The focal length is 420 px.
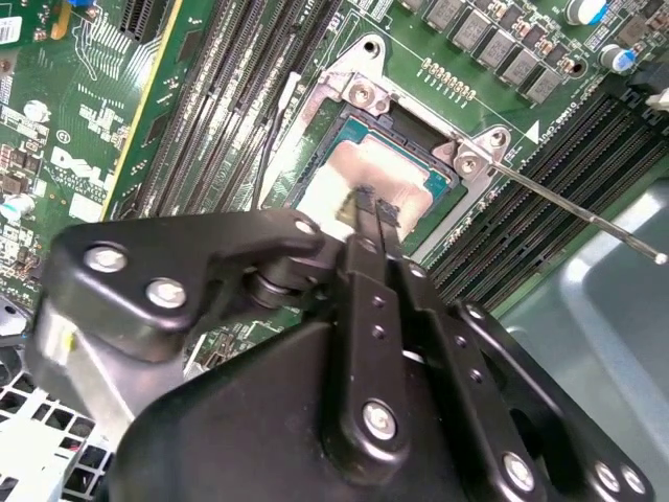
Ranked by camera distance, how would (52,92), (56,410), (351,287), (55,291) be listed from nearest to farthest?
1. (55,291)
2. (351,287)
3. (52,92)
4. (56,410)

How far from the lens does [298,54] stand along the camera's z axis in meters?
0.14

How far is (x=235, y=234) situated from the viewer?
9.4 cm

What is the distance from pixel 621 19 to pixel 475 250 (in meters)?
0.09

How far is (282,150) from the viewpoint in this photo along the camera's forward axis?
15.5cm

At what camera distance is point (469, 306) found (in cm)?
12.0

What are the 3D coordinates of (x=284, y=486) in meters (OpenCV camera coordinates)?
(-0.006, 0.031, 0.054)

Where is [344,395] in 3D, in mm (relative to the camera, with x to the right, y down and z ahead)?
(2, 22, 63)

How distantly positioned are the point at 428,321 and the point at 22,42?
5.28 inches

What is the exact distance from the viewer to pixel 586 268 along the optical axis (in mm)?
172

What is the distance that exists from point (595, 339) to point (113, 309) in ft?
0.53

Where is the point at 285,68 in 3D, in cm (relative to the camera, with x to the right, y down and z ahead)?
(-1.6, -6.1, 13.9)

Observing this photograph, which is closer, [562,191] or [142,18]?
[142,18]

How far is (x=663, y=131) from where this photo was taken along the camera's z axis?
0.442 ft

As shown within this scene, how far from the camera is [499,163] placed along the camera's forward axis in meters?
0.15

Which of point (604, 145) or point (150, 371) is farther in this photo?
point (604, 145)

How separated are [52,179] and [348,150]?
0.12m

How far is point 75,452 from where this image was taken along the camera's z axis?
0.747 ft

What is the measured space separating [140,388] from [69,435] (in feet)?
0.73

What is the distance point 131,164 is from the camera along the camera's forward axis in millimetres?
135

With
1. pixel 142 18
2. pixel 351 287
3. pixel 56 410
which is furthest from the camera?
pixel 56 410

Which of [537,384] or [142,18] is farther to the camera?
[142,18]

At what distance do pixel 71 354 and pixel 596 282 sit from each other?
178 millimetres
